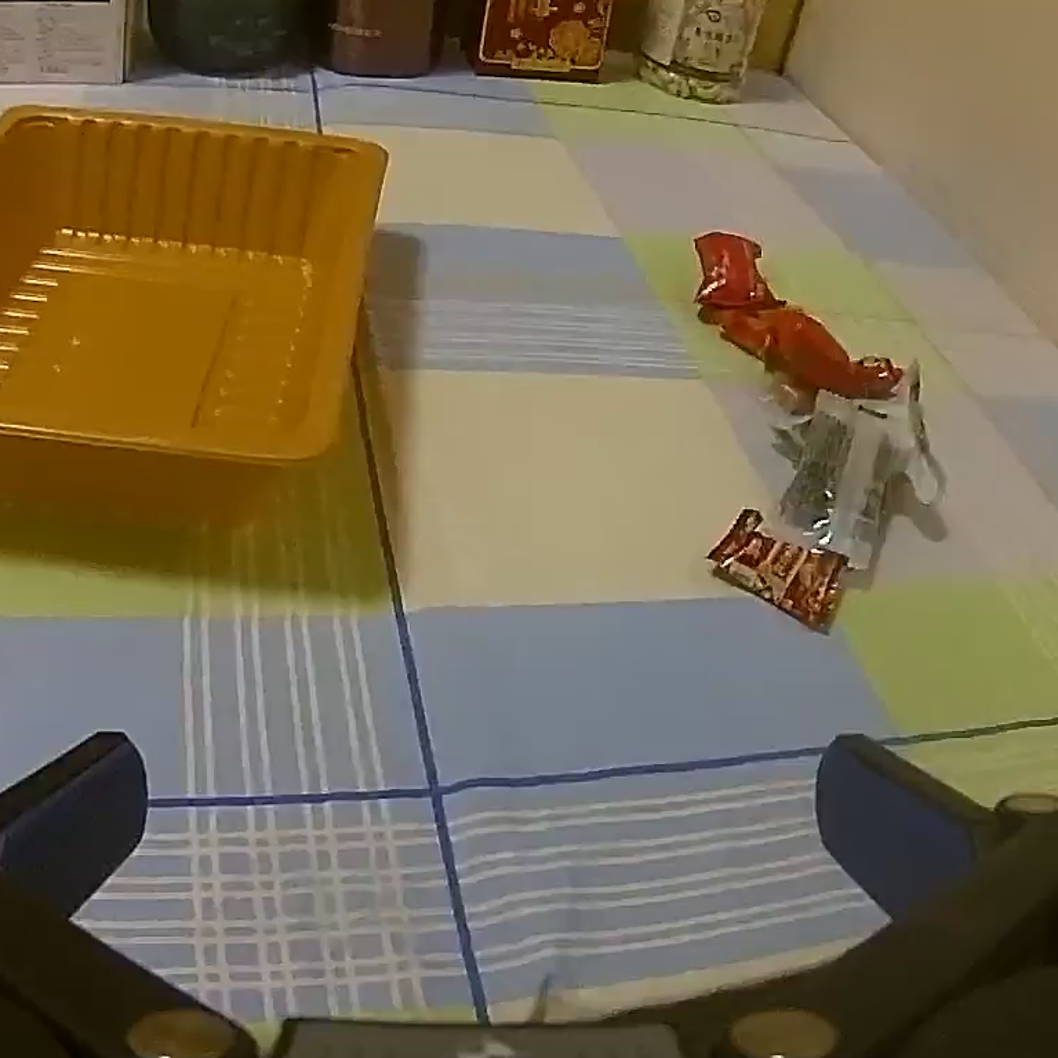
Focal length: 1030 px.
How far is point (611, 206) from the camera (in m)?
0.644
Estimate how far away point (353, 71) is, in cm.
75.3
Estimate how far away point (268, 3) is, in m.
0.703
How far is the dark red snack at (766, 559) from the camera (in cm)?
42.0
